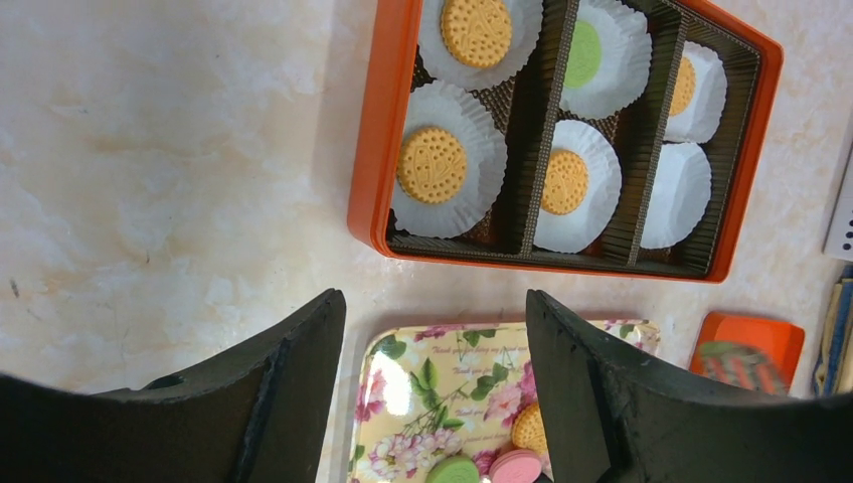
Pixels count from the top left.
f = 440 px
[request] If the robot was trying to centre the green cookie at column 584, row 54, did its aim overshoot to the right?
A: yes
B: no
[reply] B
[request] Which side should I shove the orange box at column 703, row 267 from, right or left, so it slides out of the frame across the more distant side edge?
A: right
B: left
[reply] A
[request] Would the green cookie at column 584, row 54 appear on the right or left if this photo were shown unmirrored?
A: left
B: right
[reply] B
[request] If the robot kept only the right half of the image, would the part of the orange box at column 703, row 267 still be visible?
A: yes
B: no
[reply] A
